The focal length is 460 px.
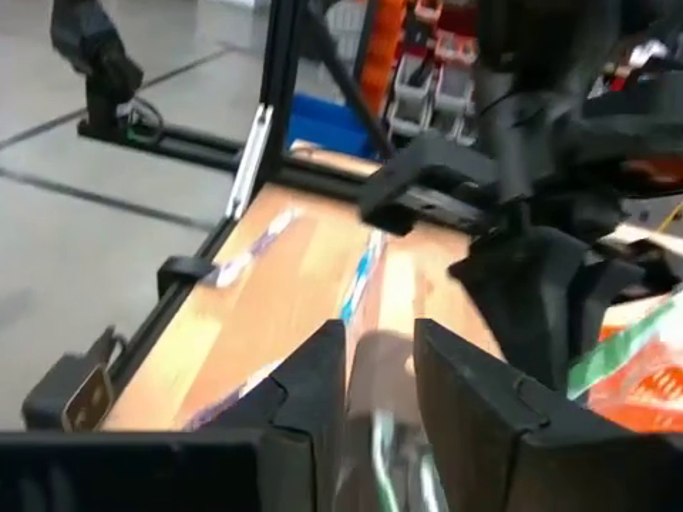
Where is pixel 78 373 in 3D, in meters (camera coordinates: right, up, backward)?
(-0.165, -0.074, -0.283)

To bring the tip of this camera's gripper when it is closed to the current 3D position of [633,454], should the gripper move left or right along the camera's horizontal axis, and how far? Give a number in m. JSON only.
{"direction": "right", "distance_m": 0.016}

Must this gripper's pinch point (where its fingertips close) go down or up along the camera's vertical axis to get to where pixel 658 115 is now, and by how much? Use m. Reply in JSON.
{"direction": "up", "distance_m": 0.073}

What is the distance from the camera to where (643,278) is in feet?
0.792

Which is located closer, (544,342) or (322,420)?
(322,420)

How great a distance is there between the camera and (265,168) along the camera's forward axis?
641 millimetres

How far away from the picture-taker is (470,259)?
21.6 cm

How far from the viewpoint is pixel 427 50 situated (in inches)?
84.24

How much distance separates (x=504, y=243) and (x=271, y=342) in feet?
0.853

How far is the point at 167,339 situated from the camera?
0.387 m

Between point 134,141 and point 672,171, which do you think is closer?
point 672,171

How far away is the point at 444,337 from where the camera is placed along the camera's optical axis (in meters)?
0.092

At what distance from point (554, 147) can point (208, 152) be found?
0.543m

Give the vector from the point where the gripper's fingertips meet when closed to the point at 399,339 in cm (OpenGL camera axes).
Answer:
(3.3, -4.1, -22.2)

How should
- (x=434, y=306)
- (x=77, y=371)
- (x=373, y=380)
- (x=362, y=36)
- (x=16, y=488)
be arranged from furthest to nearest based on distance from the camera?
(x=362, y=36) > (x=434, y=306) > (x=373, y=380) > (x=77, y=371) > (x=16, y=488)

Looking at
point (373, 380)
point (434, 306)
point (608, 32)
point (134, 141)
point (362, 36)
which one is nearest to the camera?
point (608, 32)

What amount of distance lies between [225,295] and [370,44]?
2.301 m

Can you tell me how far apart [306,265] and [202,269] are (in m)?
0.116

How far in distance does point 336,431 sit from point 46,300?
171.8 centimetres

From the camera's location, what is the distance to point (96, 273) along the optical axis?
164.7cm

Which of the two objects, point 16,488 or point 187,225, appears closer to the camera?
point 16,488

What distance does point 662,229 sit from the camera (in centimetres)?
300.2

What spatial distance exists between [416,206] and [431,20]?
2.227 metres

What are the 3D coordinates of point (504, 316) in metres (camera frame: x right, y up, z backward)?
(0.075, -0.028, -0.212)

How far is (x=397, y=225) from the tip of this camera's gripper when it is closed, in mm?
113

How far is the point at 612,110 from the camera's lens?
19.7 cm

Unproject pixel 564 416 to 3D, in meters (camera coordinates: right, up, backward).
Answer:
(0.030, -0.021, -0.061)
